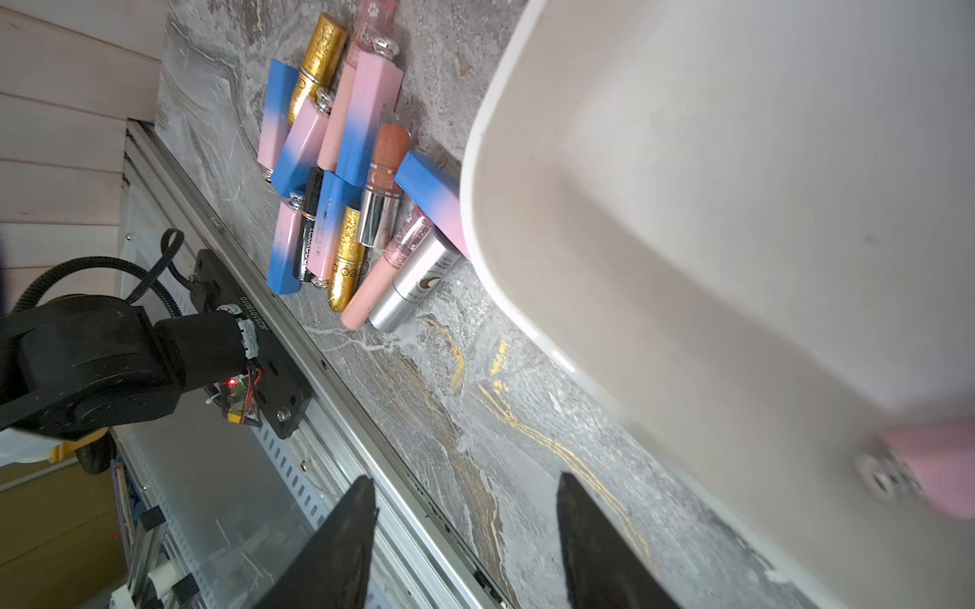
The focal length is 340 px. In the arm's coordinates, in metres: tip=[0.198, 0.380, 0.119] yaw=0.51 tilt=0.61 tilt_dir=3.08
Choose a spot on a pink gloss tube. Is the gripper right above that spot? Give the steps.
Pink gloss tube: pixel (418, 225)
Going straight down, the gripper lands at: (569, 377)
Gap right in the image ≈ -0.090 m
Gap up in the image ≈ 0.076 m
Image right, in the arm's axes = (cos(yaw), sin(yaw)) = (cos(0.51), sin(0.51)) = (0.873, 0.488)
Image up, in the arm's axes = (-sin(yaw), cos(yaw)) = (-0.488, 0.873)
Move = gap right * image right + gap up * image up = -0.090 * (0.873, 0.488) + 0.076 * (-0.488, 0.873) = (-0.116, 0.022) m
Goal = tip + move = (0.198, 0.380) + (-0.116, 0.022) = (0.082, 0.402) m
Length of the move = sqrt((-0.116)^2 + 0.022^2) = 0.118 m
Lined up (within 0.02 m)? 0.118 >= 0.02, so no
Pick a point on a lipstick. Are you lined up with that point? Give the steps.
Lipstick: pixel (282, 74)
Going straight down, the gripper lands at: (569, 377)
Gap right in the image ≈ -0.206 m
Gap up in the image ≈ 0.176 m
Image right, in the arm's axes = (cos(yaw), sin(yaw)) = (cos(0.51), sin(0.51)) = (0.873, 0.488)
Image up, in the arm's axes = (-sin(yaw), cos(yaw)) = (-0.488, 0.873)
Move = gap right * image right + gap up * image up = -0.206 * (0.873, 0.488) + 0.176 * (-0.488, 0.873) = (-0.266, 0.053) m
Goal = tip + move = (0.198, 0.380) + (-0.266, 0.053) = (-0.068, 0.433) m
Length of the move = sqrt((-0.266)^2 + 0.053^2) = 0.271 m
Lined up (within 0.02 m)? 0.271 >= 0.02, so no
